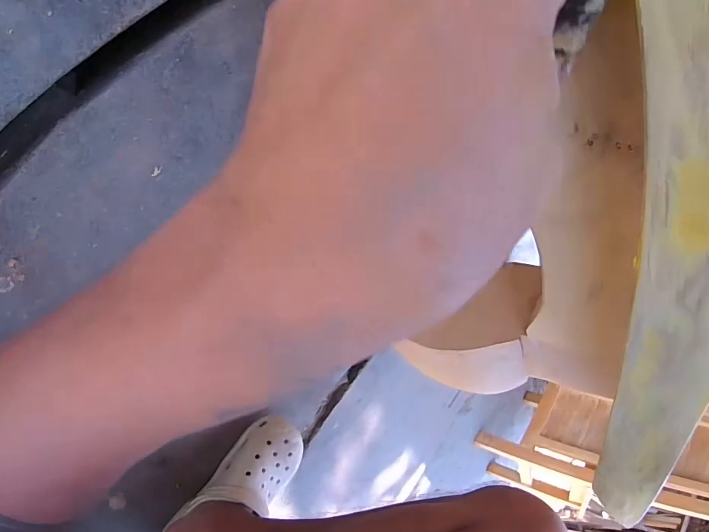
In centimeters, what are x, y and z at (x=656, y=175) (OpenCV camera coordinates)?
(10.7, -3.0, 13.9)

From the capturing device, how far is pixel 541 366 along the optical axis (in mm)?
390

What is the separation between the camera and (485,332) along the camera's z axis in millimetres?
383

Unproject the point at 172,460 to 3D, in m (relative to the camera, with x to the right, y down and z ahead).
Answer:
(-0.222, 0.247, 0.520)

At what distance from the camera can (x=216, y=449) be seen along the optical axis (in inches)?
22.24

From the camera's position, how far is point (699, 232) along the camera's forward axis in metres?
0.136

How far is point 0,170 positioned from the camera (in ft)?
1.338

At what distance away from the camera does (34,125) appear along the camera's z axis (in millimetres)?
437

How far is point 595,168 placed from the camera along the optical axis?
0.671 feet

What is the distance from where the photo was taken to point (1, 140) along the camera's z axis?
410 mm

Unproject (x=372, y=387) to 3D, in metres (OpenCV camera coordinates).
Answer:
(0.033, 0.223, 0.849)

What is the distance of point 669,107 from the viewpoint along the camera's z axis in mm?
117
